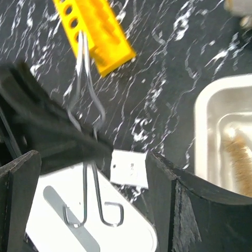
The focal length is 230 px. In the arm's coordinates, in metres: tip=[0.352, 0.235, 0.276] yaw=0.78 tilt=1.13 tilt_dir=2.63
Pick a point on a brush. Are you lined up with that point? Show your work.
Brush: pixel (243, 157)
Where the gripper would land if lowered vertically: (174, 163)
Offset right in the picture ≈ 0.096 m
Offset up in the picture ≈ 0.006 m
Picture right, in the arm's axes = (cos(yaw), sin(yaw)) = (cos(0.78), sin(0.78)) = (0.711, 0.703)
Picture up, in the arm's axes = (-sin(yaw), cos(yaw)) = (-0.703, 0.711)
Move = offset right × picture right + offset up × picture up = 0.096 × (0.711, 0.703) + 0.006 × (-0.703, 0.711) = (0.064, 0.072) m
Target = tip + move = (0.352, 0.235) + (0.064, 0.072) = (0.416, 0.307) m
Length of the move = √(0.064² + 0.072²) = 0.096 m
Lined up (within 0.02 m)? 0.096 ≥ 0.02, so no
